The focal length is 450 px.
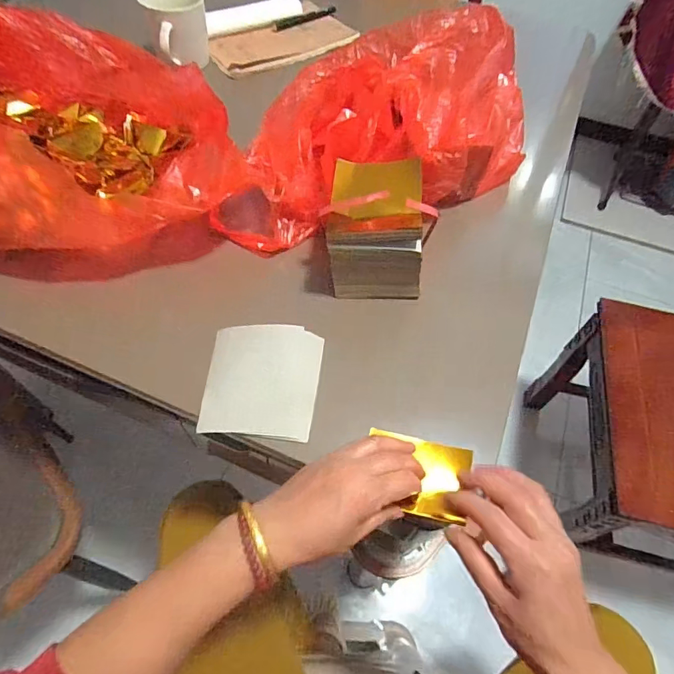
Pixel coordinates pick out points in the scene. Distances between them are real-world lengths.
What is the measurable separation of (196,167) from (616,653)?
77.2cm

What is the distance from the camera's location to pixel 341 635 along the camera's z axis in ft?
2.628

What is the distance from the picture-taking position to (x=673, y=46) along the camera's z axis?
1.424m

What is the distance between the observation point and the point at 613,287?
204.6 cm

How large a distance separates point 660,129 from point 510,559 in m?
1.990

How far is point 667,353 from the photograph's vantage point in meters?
1.098

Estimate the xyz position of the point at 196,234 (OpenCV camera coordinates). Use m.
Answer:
(-0.168, -0.123, 0.537)

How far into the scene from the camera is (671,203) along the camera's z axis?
1.817 m

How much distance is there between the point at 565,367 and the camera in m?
1.134

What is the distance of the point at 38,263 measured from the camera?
0.520 metres

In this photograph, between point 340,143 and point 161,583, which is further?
point 340,143

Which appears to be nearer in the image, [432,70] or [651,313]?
[432,70]

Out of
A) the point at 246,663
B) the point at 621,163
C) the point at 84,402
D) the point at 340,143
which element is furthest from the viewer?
the point at 621,163

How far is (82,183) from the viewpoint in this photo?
19.32 inches

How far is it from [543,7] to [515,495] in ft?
7.080

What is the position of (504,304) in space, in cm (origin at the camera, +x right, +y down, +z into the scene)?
(64.9, -12.8, 171.8)

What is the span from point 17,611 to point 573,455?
1.277 metres

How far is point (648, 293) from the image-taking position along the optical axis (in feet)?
6.436

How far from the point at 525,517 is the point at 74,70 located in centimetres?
71.3

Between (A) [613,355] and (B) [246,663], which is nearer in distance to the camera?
(B) [246,663]

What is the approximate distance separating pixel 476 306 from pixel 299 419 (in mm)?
1393

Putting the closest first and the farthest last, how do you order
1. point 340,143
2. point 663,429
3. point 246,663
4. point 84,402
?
1. point 340,143
2. point 246,663
3. point 84,402
4. point 663,429

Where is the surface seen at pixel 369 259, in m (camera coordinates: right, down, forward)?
(0.033, -0.078, 0.449)
